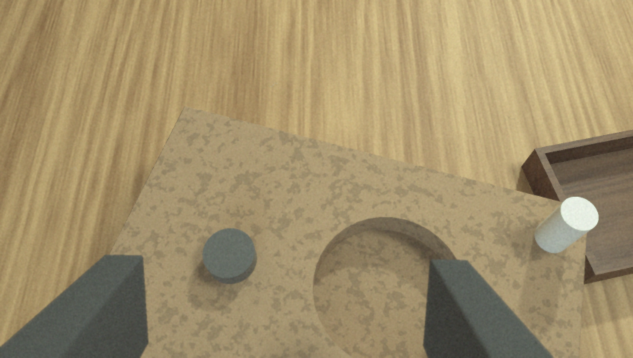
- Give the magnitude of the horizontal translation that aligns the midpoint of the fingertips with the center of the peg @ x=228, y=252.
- Approx. 3.3 cm
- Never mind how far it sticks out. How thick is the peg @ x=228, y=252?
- Approx. 1.6 cm
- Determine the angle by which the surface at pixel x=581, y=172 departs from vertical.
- Approx. 90°
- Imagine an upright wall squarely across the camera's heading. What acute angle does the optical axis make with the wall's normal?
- Approx. 63°
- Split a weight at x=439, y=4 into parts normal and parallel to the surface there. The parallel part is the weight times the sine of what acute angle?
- Approx. 0°
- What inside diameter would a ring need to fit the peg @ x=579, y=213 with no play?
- Approx. 1.1 cm
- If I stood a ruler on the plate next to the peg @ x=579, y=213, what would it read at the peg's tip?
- Approx. 2.0 cm
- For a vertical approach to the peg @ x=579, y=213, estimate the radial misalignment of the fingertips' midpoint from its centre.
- Approx. 9.0 cm
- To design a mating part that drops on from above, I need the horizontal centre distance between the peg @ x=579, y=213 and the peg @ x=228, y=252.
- Approx. 10.6 cm
